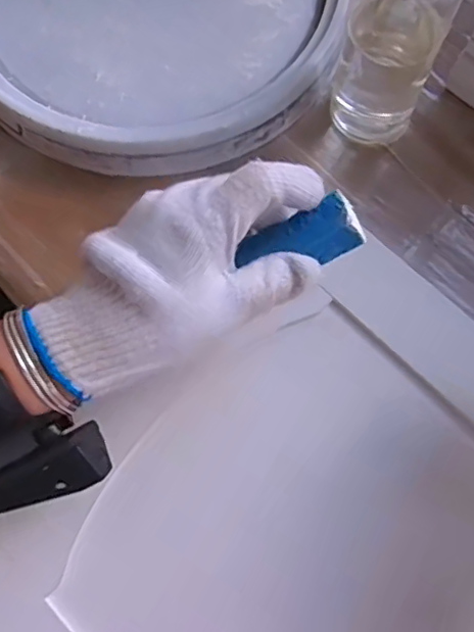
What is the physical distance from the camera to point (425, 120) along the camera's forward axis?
0.41m

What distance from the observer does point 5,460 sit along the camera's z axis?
0.959 feet

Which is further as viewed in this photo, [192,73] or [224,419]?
[192,73]

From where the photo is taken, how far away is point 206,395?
0.37 m

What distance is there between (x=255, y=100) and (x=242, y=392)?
19.5 centimetres

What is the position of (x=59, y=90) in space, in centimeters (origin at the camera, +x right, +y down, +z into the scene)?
(-12.3, -15.7, 40.6)

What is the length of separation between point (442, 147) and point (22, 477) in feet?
1.11

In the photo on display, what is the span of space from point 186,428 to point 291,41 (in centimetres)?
27.8

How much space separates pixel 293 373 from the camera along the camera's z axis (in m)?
0.37

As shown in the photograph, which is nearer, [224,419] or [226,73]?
[224,419]

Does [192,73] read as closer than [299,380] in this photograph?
No

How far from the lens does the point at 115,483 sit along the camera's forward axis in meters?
0.36

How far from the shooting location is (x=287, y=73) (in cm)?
39.8

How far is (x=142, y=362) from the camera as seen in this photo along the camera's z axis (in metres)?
0.28

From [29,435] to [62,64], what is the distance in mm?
261

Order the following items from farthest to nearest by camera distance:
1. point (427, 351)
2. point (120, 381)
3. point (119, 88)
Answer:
point (119, 88) → point (427, 351) → point (120, 381)

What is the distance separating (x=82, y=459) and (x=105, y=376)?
4.9cm

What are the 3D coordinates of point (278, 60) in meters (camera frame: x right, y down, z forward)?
(0.030, -0.182, 0.410)

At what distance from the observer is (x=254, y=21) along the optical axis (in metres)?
0.42

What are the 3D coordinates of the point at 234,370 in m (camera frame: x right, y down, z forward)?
(-0.001, 0.033, 0.369)

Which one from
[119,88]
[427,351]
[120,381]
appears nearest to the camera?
[120,381]

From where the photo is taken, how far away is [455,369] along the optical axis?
35.6 centimetres

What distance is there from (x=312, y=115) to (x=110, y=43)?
0.15 metres
